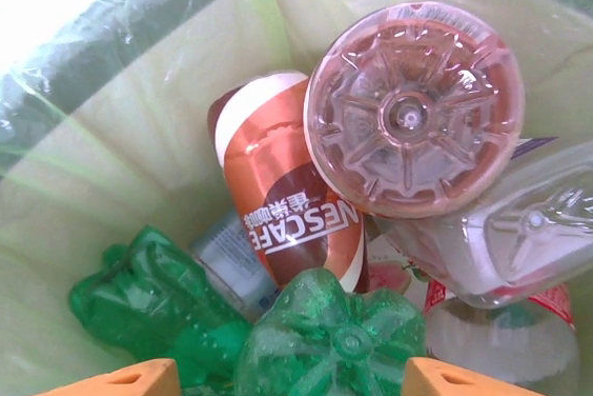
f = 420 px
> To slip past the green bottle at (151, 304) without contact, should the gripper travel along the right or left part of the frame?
right
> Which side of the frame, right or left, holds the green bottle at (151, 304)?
left
